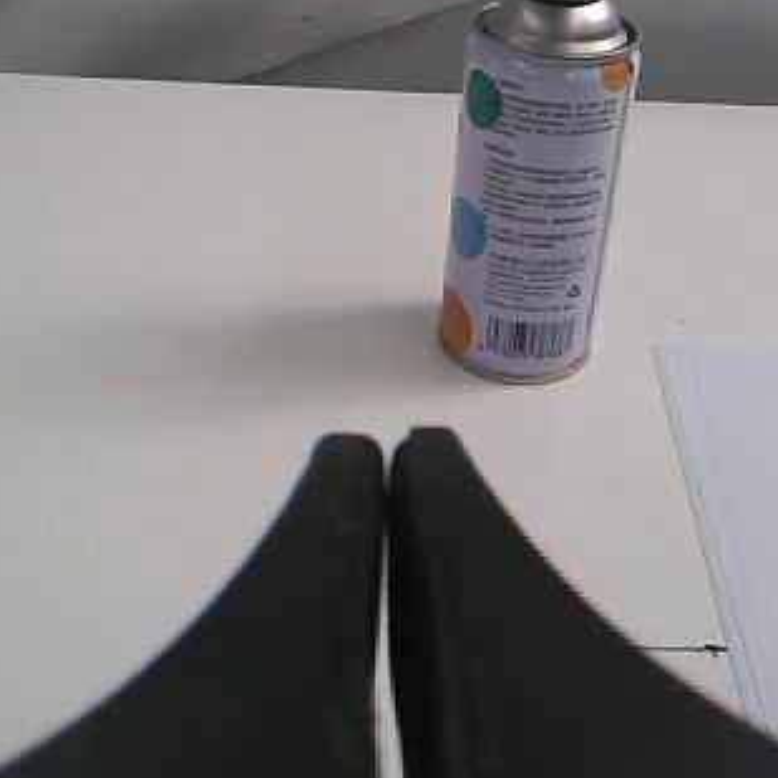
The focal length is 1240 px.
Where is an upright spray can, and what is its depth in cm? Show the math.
Position in the image: (540, 182)
Edges: (458, 144), (618, 162)
Span in pixels = √((618 - 458)² + (162 - 144)²) = 161 px
True span ≈ 5.3 cm
Distance = focal length × true span / span in pixels = 1240 × 5.3 / 161 = 40.8 cm
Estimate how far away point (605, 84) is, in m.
0.378
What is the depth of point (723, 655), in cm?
35.4
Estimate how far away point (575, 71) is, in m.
0.374
